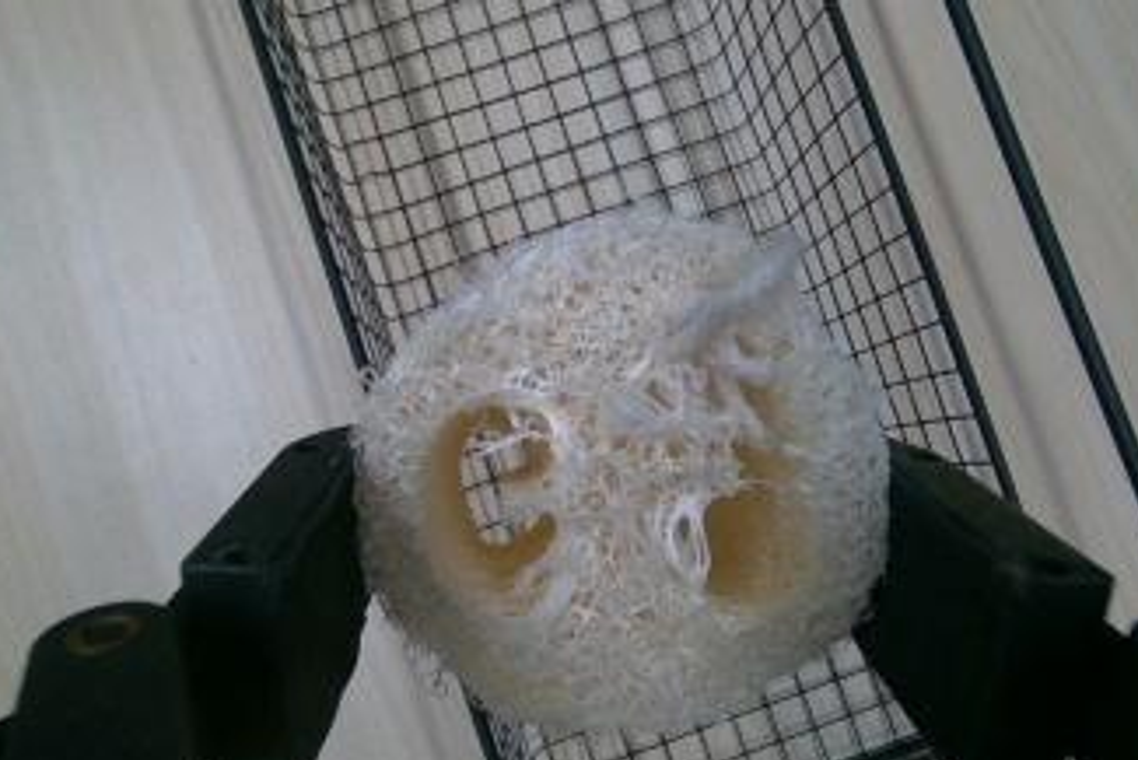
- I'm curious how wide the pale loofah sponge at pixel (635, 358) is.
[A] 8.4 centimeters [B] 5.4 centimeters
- [B]
